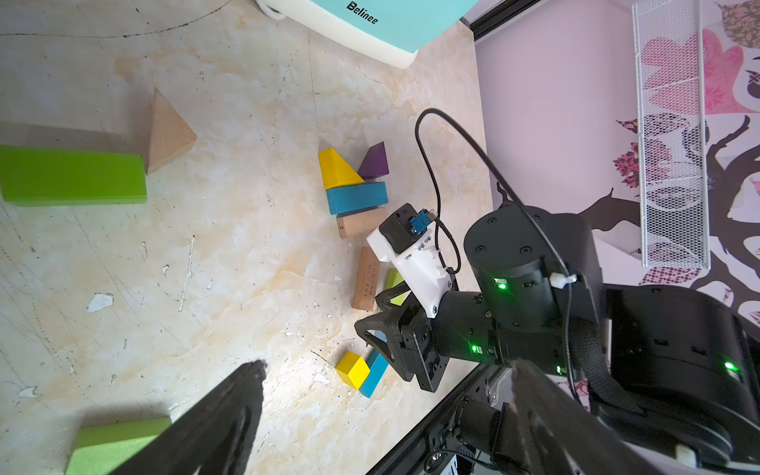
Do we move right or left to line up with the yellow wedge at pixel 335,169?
Left, no doubt.

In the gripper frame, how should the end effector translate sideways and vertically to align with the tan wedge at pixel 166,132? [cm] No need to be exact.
To line the gripper up with the tan wedge at pixel 166,132 in its own frame, it should move 16 cm left and 6 cm up.

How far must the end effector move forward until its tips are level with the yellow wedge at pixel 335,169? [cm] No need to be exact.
24 cm.

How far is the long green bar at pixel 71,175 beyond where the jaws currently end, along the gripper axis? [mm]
I'd say 96 mm.

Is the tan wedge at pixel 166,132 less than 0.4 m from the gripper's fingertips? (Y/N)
Y

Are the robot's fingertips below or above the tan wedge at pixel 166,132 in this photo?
The robot's fingertips appear below the tan wedge at pixel 166,132 in the photo.

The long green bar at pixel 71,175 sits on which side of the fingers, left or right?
Left, judging by the image.

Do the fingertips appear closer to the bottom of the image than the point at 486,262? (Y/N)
Y.

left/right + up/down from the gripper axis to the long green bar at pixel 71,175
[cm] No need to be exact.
It's 19 cm left and 4 cm up in the gripper's frame.

